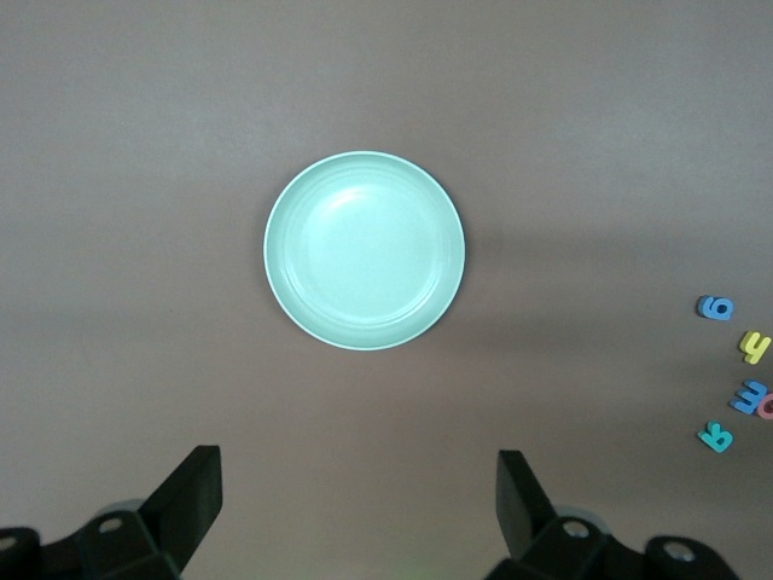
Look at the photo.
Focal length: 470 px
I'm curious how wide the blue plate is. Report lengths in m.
0.198
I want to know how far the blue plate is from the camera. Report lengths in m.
0.485
